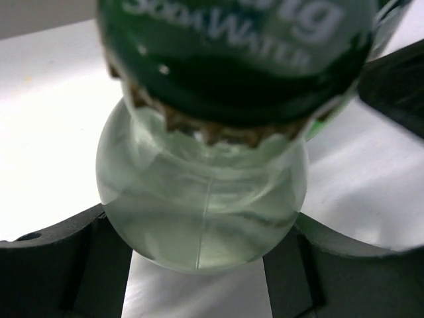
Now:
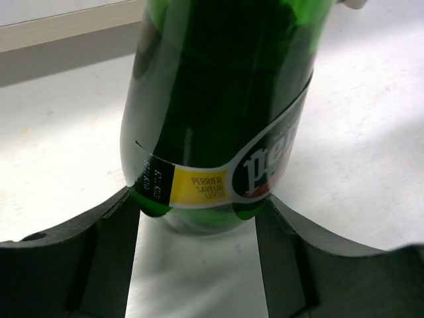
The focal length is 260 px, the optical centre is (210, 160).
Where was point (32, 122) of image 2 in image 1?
[35, 69]
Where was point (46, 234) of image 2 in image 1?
on the gripper
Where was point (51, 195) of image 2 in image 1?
[54, 133]
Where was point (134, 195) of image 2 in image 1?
on the gripper
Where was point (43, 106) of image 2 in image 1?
[45, 55]
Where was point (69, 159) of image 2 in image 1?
[71, 103]
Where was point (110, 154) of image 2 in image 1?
[109, 98]
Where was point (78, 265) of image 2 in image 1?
on the gripper
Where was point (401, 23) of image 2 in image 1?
out of view
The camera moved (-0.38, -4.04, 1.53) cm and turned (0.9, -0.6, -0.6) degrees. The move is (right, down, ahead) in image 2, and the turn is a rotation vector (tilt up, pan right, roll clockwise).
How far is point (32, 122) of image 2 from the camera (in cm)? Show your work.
Same point in image 1: (35, 69)
Lens distortion: small
Without the rotation = (35, 69) rotated by (-0.9, 0.6, 0.6) degrees = (41, 72)
Parallax in y = 72 - 122 = -50 px
Pixels from centre = 72 - 160 = -88 px
Depth = (focal length × move down - pixels from centre × move ahead) / parallax = (260 × (-4.04) - (-88) × 1.53) / (-50) = (-1050.4 - (-134.64)) / (-50) = -915.76 / (-50) = 18.3 cm
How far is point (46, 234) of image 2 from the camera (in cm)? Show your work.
Same point in image 1: it moves with the camera, so can't triangulate
Depth by eye ≈ 7.8 cm
